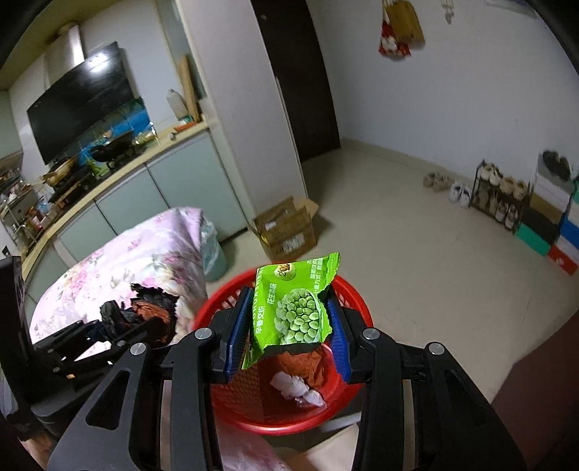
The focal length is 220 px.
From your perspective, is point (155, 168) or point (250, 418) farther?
point (155, 168)

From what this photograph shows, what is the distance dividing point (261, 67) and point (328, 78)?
141.7cm

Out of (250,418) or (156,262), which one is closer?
(250,418)

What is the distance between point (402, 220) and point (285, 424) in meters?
1.305

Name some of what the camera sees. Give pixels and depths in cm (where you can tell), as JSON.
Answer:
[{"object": "black wrapper", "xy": [145, 310], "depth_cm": 15.7}, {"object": "green pea snack bag", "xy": [295, 307], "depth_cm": 10.0}, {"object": "open cardboard box", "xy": [286, 228], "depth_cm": 107.4}, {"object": "orange-brown scrap", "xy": [300, 360], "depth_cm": 31.1}, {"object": "red basket", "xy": [231, 391], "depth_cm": 22.0}, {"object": "shoe rack", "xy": [499, 198]}]

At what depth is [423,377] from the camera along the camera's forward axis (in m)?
0.057

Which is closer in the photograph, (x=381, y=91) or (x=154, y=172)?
(x=154, y=172)

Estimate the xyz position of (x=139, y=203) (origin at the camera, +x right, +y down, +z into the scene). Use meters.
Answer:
(-0.800, -0.185, 1.005)

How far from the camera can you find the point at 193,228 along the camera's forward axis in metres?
0.467

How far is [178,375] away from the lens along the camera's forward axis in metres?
0.055

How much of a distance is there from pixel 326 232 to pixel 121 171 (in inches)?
47.62

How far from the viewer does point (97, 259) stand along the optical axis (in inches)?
15.79

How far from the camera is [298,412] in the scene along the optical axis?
0.249m

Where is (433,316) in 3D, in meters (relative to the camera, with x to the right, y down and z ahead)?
(0.619, 0.333, 0.756)

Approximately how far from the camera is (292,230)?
1095 mm

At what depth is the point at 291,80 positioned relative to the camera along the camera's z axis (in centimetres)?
164.4

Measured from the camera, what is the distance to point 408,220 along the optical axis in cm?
120.5

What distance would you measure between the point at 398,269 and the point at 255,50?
121.0 cm
